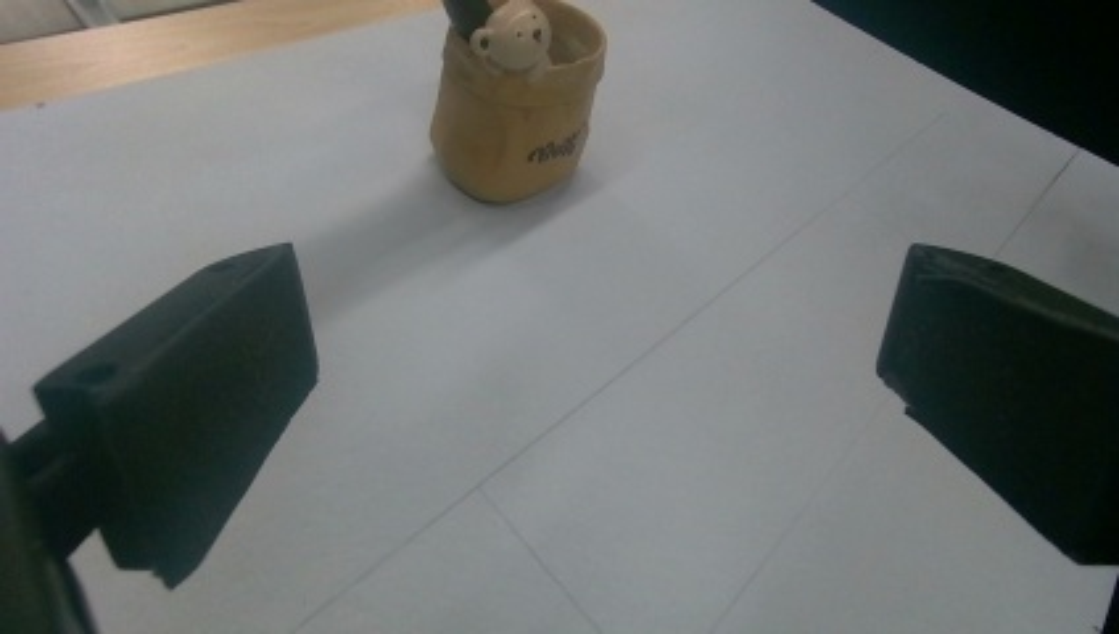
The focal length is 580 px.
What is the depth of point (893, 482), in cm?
25.0
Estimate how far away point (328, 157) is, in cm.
30.7
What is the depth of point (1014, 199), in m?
0.406
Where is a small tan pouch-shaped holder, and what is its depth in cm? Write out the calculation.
Position in the image: (515, 112)
Edge pixels: (440, 92), (589, 108)
Size in the image = √((589 − 440)² + (108 − 92)²) = 150 px
Real size ≈ 7.4 cm
Depth = focal length × real size / size in the image = 580 × 7.4 / 150 = 28.6 cm
